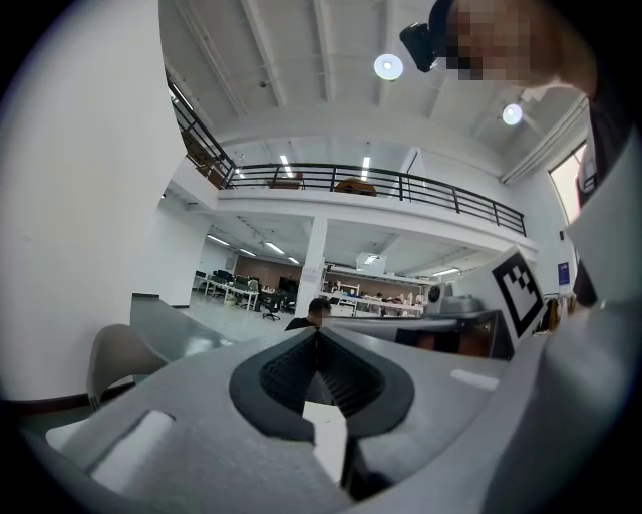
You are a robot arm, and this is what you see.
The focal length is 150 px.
How far does the surface at 244,269 lie from the point of view of this shot? [cm] No need to be exact. Write numbers in words.
Five hundred eighty-one centimetres.
How far does the surface at 371,159 lie from the point of view of this shot? [cm] No need to be exact. Write numbers in words.
Four hundred seventy-three centimetres.
How far does the surface at 182,243 lie from the point of view of this shot? [cm] No need to be exact. Write numbers in words.
Three hundred twenty-two centimetres.
How far does the surface at 373,294 lie from the point of view of this shot? [cm] No need to be exact. Write numbers in words.
Six hundred forty-three centimetres.
How far does the surface at 265,288 lie from the point of view of this shot? [cm] No need to be exact. Write numbers in words.
Five hundred sixty-two centimetres.
How far does the surface at 239,325 lie from the point of view of this shot? [cm] No need to be exact. Write numbers in words.
Three hundred forty-six centimetres.
For this image, determine the depth of the surface at 328,122. [cm] No need to be exact. Write numbers in words.
Three hundred twenty-eight centimetres.
